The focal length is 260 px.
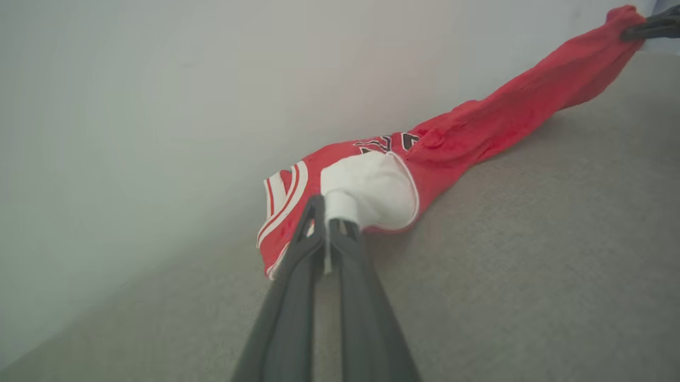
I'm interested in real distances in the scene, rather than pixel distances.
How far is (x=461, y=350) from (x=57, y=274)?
579 mm

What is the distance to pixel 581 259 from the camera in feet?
0.60

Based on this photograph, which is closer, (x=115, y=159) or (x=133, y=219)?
(x=115, y=159)

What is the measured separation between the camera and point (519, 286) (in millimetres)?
179

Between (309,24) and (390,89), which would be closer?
(309,24)

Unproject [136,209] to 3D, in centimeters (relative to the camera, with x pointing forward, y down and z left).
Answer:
(38.8, 4.0, 30.9)

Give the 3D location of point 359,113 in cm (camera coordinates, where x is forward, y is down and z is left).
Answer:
(44.5, -12.0, -3.5)

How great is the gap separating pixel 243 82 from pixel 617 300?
0.43 m

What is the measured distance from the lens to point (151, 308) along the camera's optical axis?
24.8 cm

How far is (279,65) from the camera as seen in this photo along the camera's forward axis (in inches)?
14.19

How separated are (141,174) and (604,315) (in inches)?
20.00

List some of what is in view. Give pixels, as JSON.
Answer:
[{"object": "white sleeve", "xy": [372, 185]}]

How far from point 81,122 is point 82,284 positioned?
0.966 feet

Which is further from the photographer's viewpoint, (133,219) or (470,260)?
(133,219)

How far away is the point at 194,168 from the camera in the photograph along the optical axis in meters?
0.39

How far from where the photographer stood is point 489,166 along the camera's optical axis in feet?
0.94

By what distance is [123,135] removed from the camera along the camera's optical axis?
33.3 centimetres

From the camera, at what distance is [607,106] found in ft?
1.05
